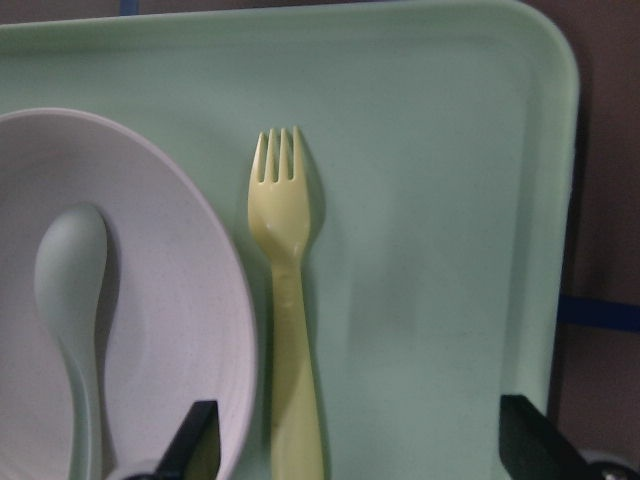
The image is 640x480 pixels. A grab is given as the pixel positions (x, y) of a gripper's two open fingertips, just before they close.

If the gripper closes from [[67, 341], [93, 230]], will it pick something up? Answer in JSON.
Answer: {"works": false, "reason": "too_narrow"}

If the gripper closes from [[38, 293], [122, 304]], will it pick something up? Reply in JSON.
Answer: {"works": true}

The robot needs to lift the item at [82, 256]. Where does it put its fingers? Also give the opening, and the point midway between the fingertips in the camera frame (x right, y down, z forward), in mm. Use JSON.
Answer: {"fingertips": [[35, 304], [127, 315]], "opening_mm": 50, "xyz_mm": [-109, 31, 210]}

